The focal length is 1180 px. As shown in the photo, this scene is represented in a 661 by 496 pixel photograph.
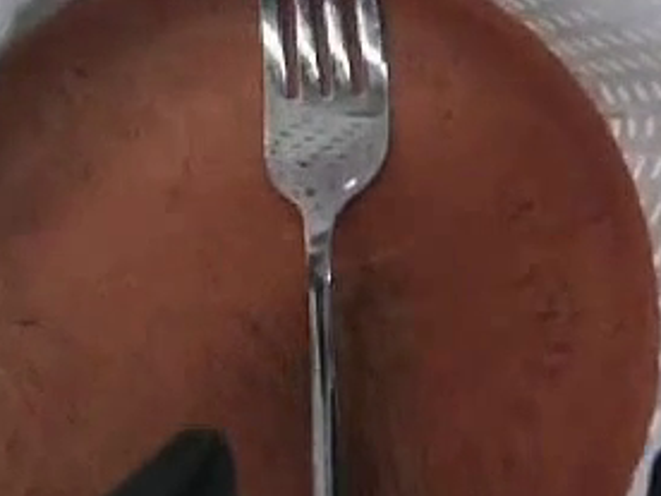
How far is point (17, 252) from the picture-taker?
23.7cm

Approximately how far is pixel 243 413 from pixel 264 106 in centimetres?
6.1

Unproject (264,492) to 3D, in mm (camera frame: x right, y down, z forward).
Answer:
(-13, 48, 232)

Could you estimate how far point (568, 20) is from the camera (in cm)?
23.1

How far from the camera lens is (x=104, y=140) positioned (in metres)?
0.239

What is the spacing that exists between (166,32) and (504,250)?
0.080 meters

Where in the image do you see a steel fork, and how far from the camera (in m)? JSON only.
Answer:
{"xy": [319, 130], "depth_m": 0.236}

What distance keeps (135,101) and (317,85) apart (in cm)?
3.7

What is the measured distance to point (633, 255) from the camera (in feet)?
0.733

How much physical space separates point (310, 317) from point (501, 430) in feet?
0.142

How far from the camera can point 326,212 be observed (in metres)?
0.234

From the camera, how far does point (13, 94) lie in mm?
234

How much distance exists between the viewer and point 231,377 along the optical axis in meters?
0.236

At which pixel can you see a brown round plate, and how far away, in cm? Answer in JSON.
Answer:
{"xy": [487, 322], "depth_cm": 23.0}

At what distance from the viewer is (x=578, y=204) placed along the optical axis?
8.92 inches

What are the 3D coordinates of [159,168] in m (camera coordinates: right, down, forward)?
(-0.034, -0.016, 0.242)
